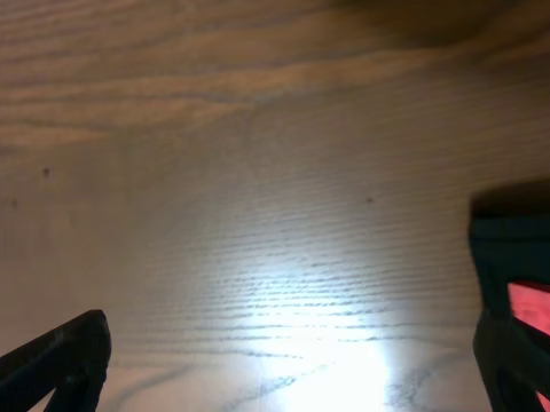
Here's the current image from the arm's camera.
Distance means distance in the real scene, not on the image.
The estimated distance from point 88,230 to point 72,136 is 2.7 inches.
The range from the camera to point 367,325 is 9.8 inches.
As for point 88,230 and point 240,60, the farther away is point 88,230.
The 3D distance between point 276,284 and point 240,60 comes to 5.9 inches.
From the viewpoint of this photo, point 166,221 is 10.4 inches away.
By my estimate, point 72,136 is 10.4 inches from the camera.
